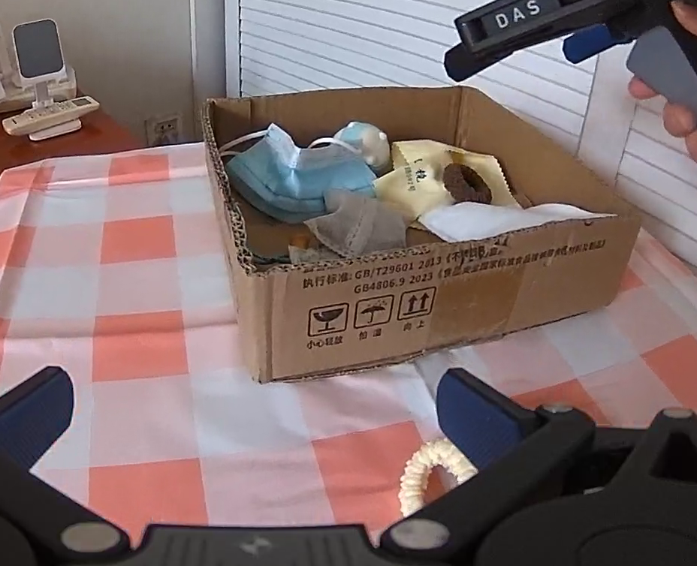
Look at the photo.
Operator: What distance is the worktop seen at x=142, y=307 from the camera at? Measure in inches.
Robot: 13.3 in
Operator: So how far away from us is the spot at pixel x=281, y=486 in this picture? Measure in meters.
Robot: 0.253 m
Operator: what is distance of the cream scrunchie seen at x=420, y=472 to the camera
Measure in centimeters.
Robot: 24.5 cm
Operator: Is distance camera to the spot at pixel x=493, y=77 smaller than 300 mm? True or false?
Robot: false
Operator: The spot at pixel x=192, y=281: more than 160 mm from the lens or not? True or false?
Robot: true
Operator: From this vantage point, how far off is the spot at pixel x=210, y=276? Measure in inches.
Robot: 14.5 in
